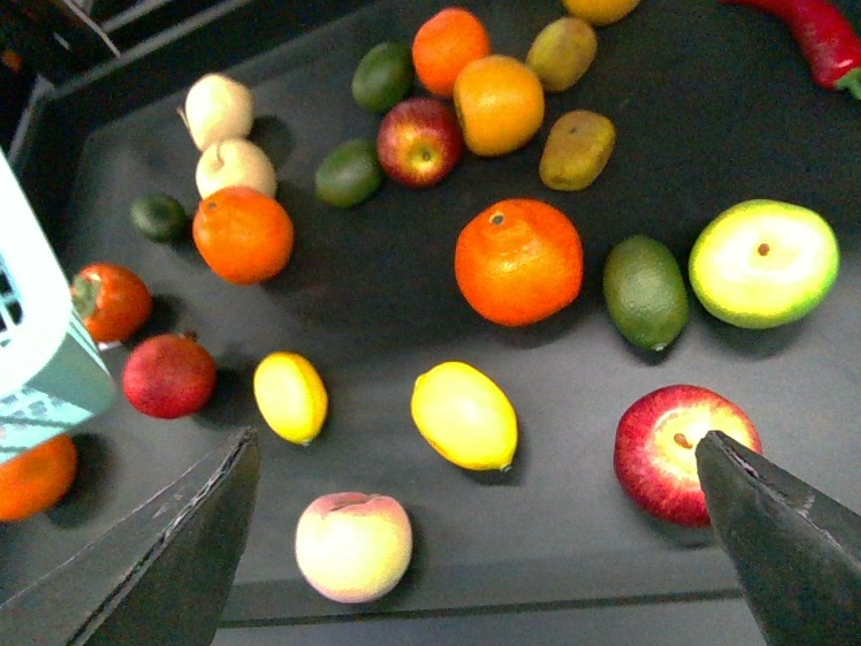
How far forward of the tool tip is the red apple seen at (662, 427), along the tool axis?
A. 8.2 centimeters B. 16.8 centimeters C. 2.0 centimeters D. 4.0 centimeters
B
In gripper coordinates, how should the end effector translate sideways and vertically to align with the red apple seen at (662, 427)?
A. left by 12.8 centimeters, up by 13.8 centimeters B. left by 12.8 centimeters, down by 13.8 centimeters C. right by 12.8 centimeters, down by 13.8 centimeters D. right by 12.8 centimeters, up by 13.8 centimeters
C
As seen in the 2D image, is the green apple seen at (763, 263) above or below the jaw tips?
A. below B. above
B
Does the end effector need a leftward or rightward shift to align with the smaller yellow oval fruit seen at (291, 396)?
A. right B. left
B
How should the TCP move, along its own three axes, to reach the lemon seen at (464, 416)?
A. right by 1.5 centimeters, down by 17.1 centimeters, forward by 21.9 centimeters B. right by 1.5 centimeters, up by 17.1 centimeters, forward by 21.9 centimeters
A
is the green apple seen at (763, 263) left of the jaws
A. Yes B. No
B
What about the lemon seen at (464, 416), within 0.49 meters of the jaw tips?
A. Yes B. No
A
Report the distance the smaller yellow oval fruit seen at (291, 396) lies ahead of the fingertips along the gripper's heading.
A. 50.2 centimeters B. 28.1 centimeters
B
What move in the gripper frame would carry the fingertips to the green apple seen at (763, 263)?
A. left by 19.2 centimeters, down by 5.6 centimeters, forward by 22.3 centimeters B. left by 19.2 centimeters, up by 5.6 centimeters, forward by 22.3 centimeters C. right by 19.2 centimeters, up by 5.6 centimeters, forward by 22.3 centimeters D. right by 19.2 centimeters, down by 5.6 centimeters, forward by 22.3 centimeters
D
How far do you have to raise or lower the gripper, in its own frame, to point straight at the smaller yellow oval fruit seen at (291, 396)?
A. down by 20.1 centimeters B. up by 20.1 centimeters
A
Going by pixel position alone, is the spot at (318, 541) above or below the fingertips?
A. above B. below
B
